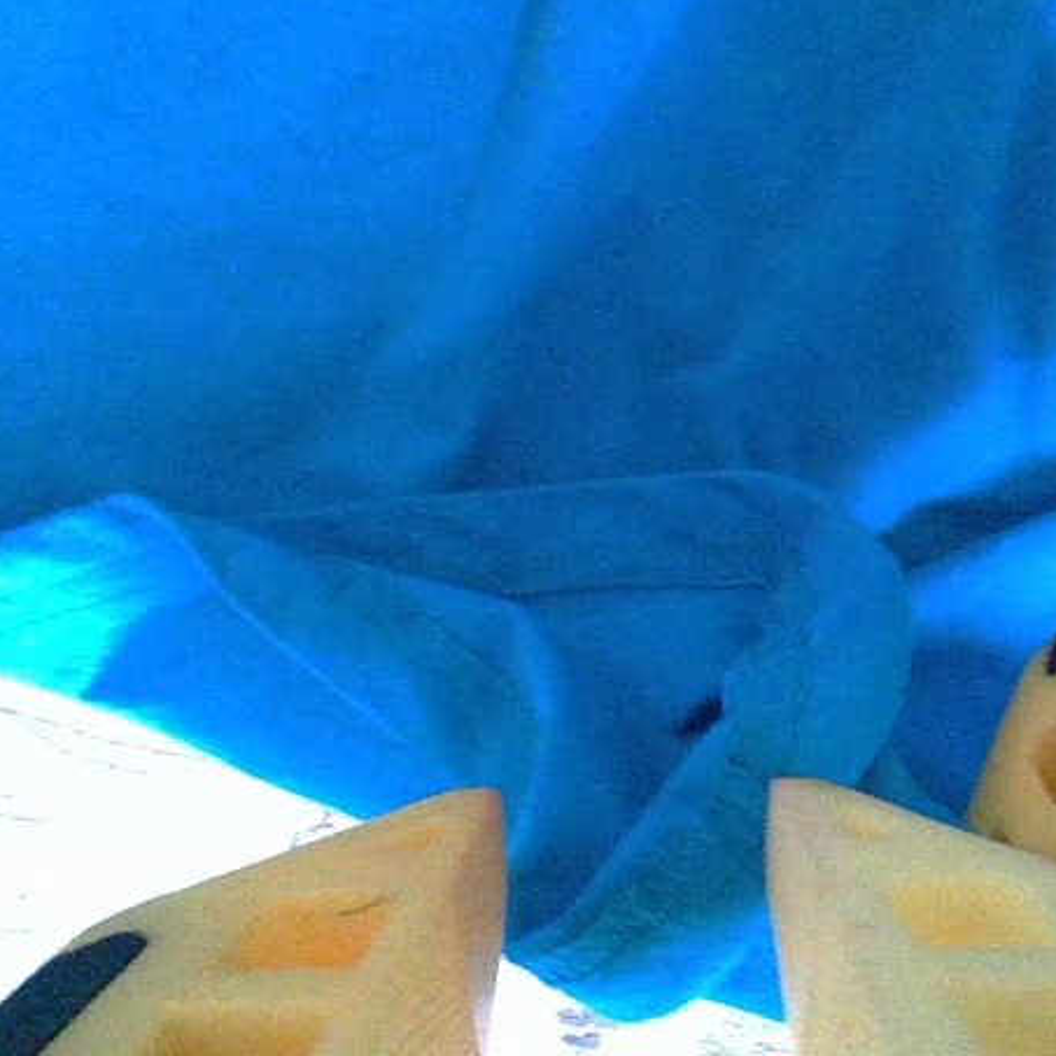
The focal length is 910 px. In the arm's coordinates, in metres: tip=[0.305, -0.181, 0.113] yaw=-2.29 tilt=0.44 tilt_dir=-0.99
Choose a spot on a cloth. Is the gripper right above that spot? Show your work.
Cloth: at (434, 362)
Where the gripper would land: (593, 697)
Gap right in the image ≈ -0.027 m
Gap up in the image ≈ 0.058 m
Image right, in the arm's axes = (cos(yaw), sin(yaw)) = (cos(-2.29), sin(-2.29)) = (-0.659, -0.752)
Image up, in the arm's axes = (-sin(yaw), cos(yaw)) = (0.752, -0.659)
Move = gap right × image right + gap up × image up = -0.027 × (-0.659, -0.752) + 0.058 × (0.752, -0.659) = (0.061, -0.018) m
Target = tip + move = (0.305, -0.181) + (0.061, -0.018) = (0.366, -0.199) m
Length of the move = √(0.061² + (-0.018)²) = 0.064 m
Lined up (within 0.02 m)? 0.064 ≥ 0.02, so no
